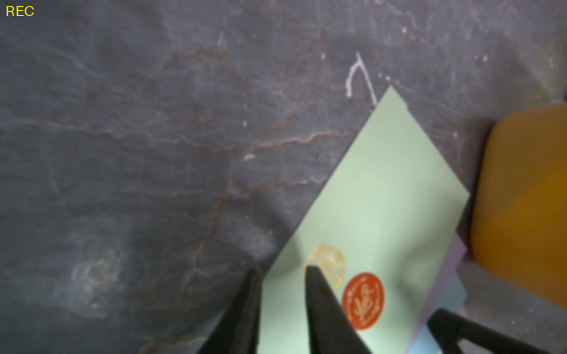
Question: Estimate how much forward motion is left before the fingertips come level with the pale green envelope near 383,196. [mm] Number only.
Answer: 46

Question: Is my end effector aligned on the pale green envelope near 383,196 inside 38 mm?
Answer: no

